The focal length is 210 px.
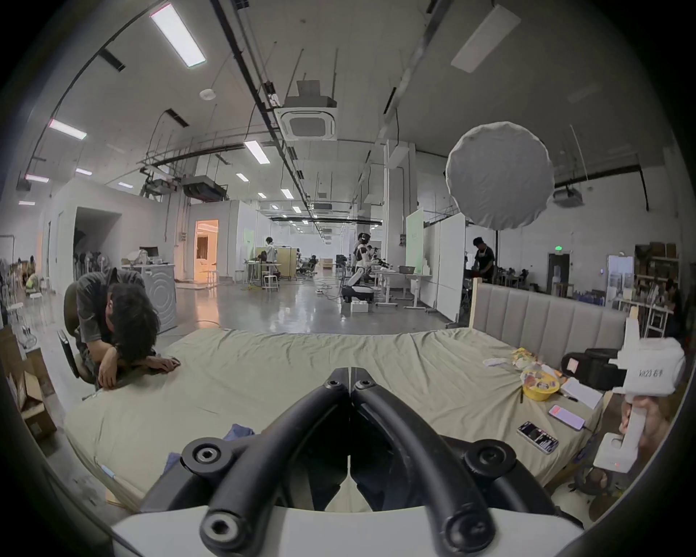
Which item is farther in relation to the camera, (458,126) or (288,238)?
(288,238)

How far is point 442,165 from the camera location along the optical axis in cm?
641.9

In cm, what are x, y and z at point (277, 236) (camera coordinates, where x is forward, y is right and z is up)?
(727.2, -261.2, 157.2)

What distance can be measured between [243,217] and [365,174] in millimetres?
4770

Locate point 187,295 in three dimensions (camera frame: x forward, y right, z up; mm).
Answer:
(4143, -4029, -400)

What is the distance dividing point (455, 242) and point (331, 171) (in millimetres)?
6147

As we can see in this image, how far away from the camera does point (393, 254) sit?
6.119 m

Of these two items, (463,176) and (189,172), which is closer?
(463,176)

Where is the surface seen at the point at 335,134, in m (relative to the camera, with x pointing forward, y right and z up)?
(3.153, -0.234, 2.632)

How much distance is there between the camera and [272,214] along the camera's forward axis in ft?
24.534

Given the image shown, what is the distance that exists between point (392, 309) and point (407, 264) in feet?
4.234

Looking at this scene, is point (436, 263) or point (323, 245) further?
point (323, 245)

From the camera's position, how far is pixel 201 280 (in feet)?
19.506

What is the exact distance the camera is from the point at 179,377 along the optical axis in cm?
58.1

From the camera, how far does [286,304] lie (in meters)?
4.197

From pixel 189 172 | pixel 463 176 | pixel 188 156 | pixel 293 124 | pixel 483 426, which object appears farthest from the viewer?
pixel 189 172

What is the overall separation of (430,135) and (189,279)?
9.302 meters

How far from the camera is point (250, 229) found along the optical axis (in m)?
7.002

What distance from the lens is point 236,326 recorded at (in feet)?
8.833

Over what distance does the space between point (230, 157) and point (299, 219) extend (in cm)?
357.3

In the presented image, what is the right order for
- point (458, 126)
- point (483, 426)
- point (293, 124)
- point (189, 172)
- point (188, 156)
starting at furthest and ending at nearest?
point (189, 172), point (458, 126), point (188, 156), point (293, 124), point (483, 426)

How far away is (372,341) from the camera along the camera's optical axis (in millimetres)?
1185

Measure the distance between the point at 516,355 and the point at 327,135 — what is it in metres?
4.068
